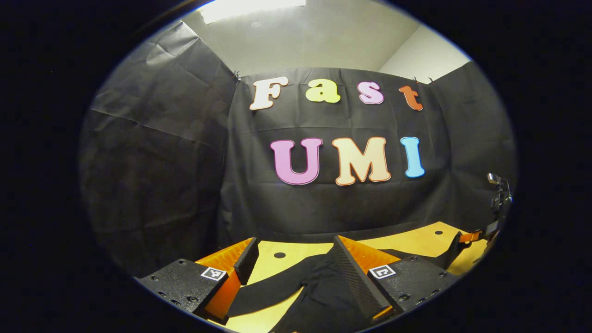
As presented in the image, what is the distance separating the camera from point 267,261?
456mm

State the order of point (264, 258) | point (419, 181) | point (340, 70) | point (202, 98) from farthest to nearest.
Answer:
point (340, 70)
point (419, 181)
point (202, 98)
point (264, 258)

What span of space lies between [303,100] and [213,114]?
0.558 metres

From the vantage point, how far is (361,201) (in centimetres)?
72.8

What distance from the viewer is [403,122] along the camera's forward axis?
700 millimetres

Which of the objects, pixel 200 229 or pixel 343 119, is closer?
pixel 200 229

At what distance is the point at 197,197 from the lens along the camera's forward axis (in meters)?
0.552

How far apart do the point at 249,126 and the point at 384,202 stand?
3.202 feet

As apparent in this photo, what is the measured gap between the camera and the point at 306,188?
30.73 inches

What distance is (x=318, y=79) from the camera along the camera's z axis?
2.750ft

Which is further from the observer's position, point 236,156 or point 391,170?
point 236,156

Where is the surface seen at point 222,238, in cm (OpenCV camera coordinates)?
(-44.5, 48.1, 70.7)

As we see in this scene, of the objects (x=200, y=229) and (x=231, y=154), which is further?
(x=231, y=154)

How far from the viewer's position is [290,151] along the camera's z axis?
2.639ft

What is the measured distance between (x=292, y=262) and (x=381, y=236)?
608 millimetres

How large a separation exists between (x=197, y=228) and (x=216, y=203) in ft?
0.742

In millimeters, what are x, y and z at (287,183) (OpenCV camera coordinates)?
(-47, 95, 801)

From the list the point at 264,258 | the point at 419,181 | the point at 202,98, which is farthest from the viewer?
the point at 419,181

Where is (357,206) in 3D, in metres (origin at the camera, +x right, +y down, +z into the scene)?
(0.338, 0.236, 0.732)

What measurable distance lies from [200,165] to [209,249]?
1.659ft

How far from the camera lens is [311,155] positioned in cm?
77.9

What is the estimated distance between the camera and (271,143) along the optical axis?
825 millimetres

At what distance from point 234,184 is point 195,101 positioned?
1.915 ft
